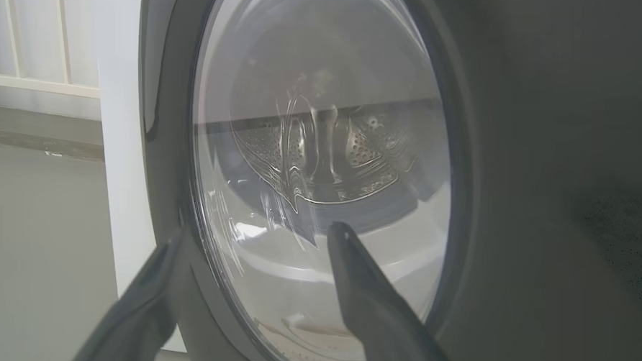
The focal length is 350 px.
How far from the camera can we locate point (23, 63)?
0.996m

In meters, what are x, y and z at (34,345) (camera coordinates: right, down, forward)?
(-0.491, 0.289, 0.544)

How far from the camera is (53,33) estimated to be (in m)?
0.964

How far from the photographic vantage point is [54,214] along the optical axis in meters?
0.835

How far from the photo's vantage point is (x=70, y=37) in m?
0.979

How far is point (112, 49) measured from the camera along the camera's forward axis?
35.8 cm

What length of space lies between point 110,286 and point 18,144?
0.767 meters

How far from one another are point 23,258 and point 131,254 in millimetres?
449

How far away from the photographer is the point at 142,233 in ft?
1.531

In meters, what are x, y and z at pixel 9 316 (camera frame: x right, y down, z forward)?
(-0.574, 0.255, 0.574)

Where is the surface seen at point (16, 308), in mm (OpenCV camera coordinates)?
(-575, 247, 590)

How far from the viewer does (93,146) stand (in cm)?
108.4

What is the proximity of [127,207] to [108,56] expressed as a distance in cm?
19.8

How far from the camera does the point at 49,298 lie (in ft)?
2.065

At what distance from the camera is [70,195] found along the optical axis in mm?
914
